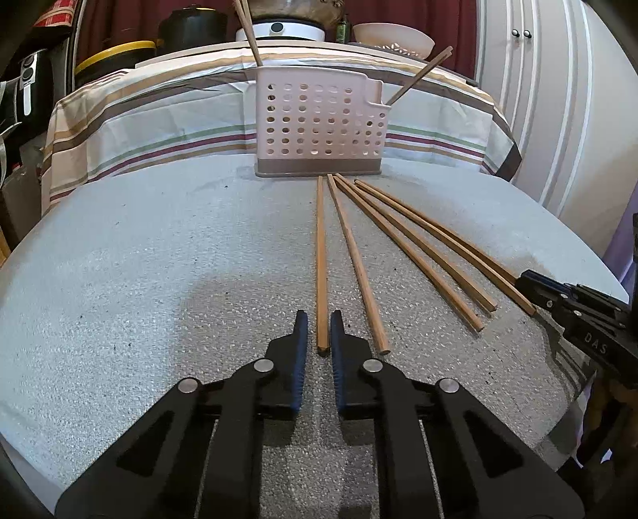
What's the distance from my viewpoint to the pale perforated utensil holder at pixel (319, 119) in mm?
277 mm, roughly.
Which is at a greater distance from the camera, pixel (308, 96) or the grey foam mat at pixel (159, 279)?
Pixel (308, 96) is further.
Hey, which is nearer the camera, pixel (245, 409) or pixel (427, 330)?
Should be pixel (245, 409).
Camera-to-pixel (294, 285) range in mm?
It's roughly 155 mm from the lens.
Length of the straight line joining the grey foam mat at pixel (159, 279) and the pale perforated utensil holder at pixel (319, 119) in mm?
About 256 mm apart.
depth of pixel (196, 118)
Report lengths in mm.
Around 405 mm.
